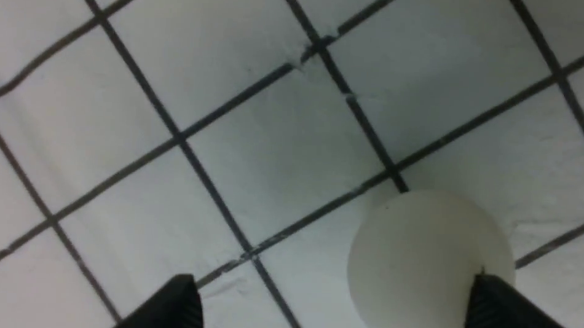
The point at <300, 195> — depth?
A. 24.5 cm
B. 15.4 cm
B. 15.4 cm
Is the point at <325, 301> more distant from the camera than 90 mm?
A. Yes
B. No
A. Yes
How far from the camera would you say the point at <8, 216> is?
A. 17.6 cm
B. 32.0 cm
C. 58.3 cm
A. 17.6 cm
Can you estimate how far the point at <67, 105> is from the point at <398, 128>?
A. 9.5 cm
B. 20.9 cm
A. 9.5 cm
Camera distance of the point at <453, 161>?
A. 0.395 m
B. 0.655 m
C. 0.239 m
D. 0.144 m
D. 0.144 m
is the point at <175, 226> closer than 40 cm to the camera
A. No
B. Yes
B. Yes
